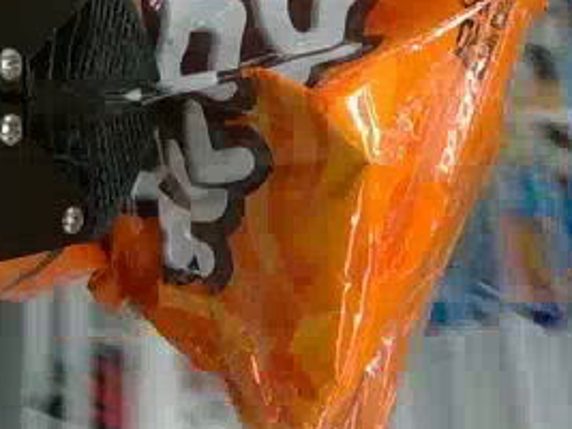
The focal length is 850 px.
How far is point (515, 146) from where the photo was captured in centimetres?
44.9

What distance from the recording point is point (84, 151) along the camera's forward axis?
167 millimetres

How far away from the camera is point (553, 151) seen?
433mm

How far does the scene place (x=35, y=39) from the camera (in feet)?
0.489

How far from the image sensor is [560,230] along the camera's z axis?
42.8cm

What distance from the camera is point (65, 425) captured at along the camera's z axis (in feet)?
3.344

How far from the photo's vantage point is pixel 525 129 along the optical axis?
44.5cm

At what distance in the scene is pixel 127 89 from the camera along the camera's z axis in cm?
17.8
